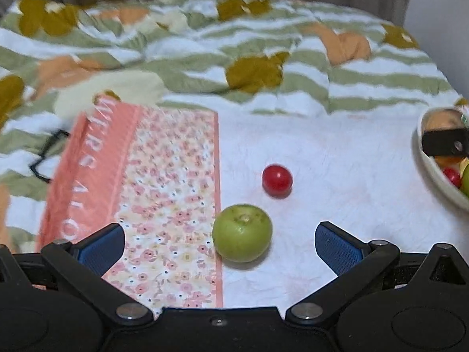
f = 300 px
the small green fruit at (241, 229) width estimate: 49 mm
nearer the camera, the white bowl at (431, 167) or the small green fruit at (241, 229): the small green fruit
